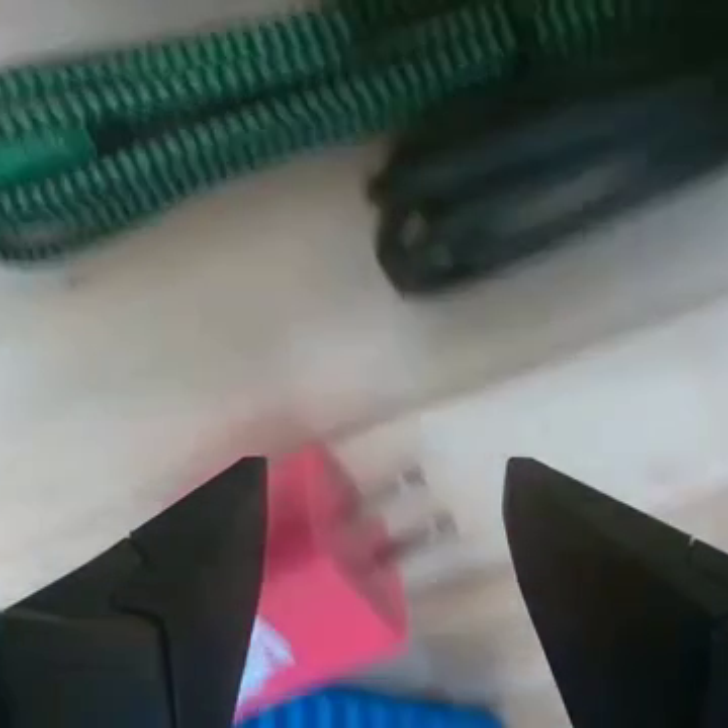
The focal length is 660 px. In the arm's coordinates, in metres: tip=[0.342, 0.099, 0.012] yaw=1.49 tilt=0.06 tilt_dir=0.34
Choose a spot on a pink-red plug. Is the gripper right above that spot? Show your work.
Pink-red plug: pixel (328, 577)
Where the gripper would land: (375, 413)
Offset right in the image ≈ -0.010 m
Offset up in the image ≈ -0.014 m
Image right, in the arm's axes = (cos(yaw), sin(yaw)) = (cos(1.49), sin(1.49)) = (0.081, 0.997)
Image up, in the arm's axes = (-sin(yaw), cos(yaw)) = (-0.997, 0.081)
Move = offset right × image right + offset up × image up = -0.010 × (0.081, 0.997) + (-0.014) × (-0.997, 0.081) = (0.013, -0.011) m
Goal = tip + move = (0.342, 0.099) + (0.013, -0.011) = (0.355, 0.088) m
Length of the move = √(0.013² + (-0.011)²) = 0.017 m
Lined up (within 0.02 m)? 0.017 < 0.02, so yes
